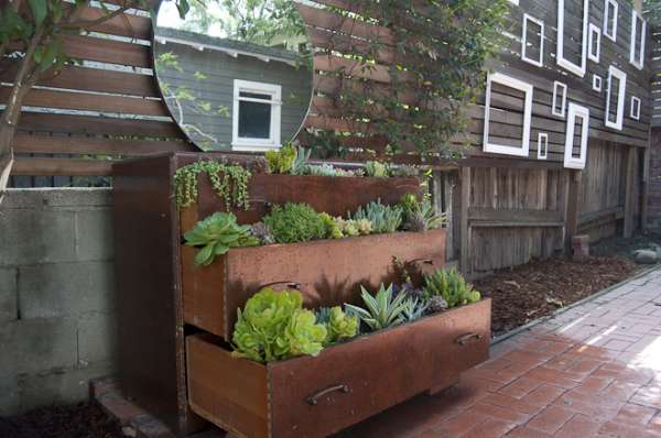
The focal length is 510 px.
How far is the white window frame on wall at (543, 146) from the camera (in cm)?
648.4
